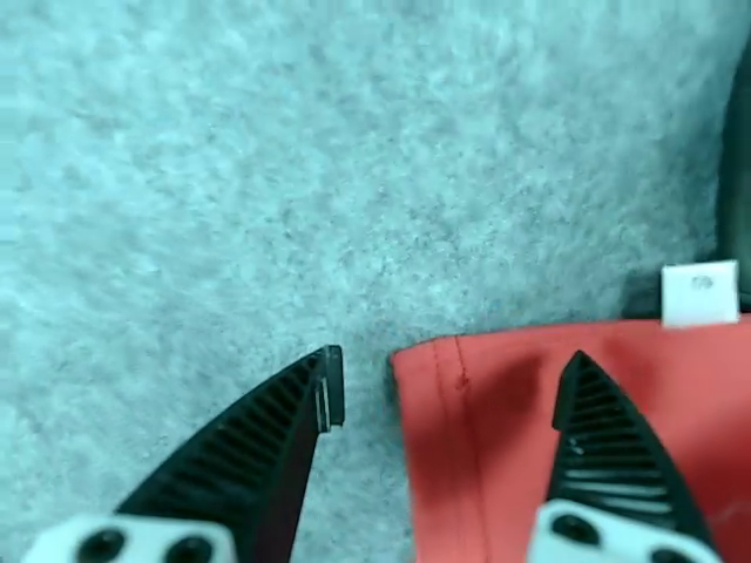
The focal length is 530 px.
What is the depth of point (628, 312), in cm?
13.4
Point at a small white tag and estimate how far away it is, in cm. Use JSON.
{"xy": [699, 293], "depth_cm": 12.6}
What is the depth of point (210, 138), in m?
0.12
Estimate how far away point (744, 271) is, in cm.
12.4
